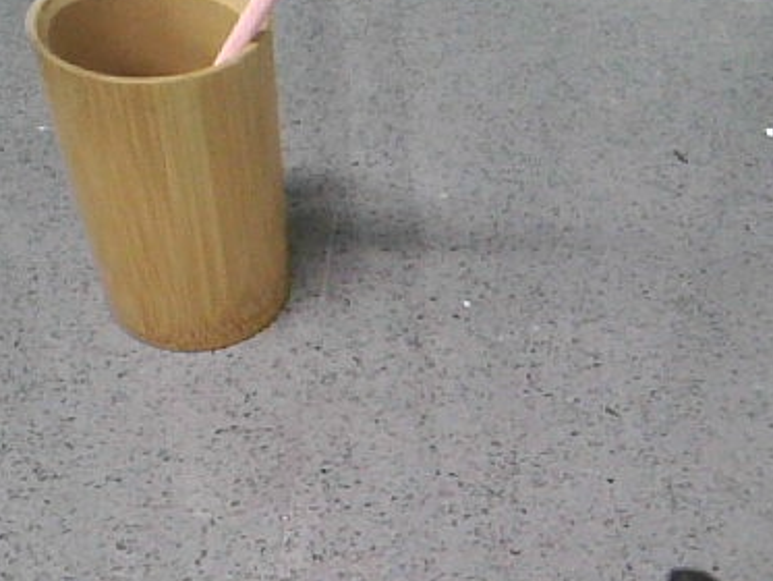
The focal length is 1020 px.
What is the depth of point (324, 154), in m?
0.509
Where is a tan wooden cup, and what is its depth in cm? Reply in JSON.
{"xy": [168, 135], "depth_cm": 33.7}
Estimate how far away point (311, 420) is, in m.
0.399
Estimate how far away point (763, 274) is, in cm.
45.9
